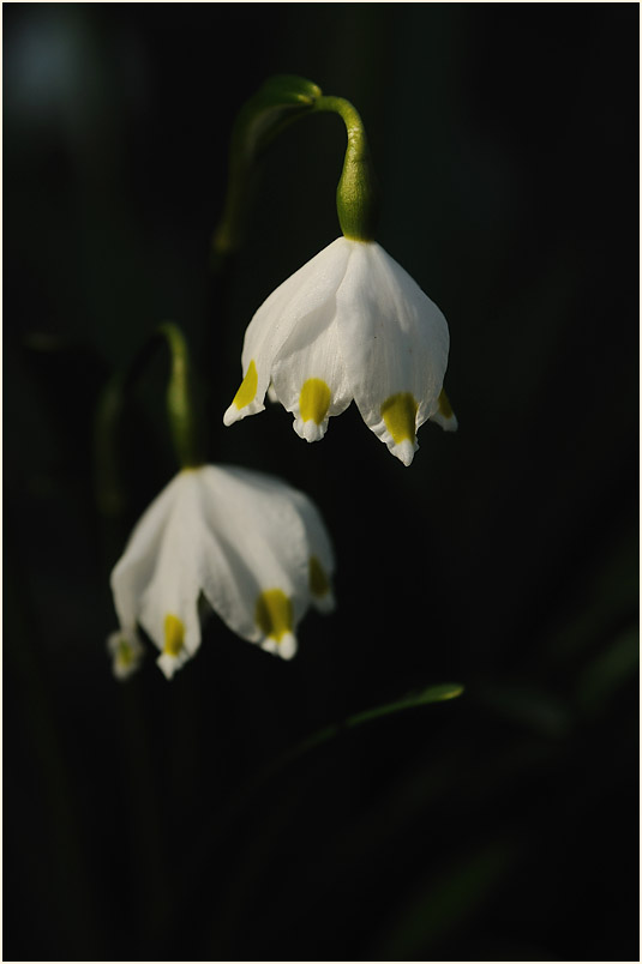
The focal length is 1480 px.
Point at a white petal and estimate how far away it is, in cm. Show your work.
Location: (390, 347)
Edge pixels: (371, 243), (409, 462)
Size in pixels = √((409 − 371)² + (462 − 243)²) = 222 px
Physical size ≈ 2.3 cm
Distance = focal length × physical size ÷ size in pixels = 1480 × 2.3 ÷ 222 = 15.3 cm
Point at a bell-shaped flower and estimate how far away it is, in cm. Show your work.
Location: (348, 348)
Edge pixels: (247, 329), (444, 367)
Size in pixels = √((444 − 247)² + (367 − 329)²) = 201 px
Physical size ≈ 2.1 cm
Distance = focal length × physical size ÷ size in pixels = 1480 × 2.1 ÷ 201 = 15.5 cm
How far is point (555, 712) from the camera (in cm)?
21.1
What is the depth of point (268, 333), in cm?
15.8
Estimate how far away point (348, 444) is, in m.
0.229
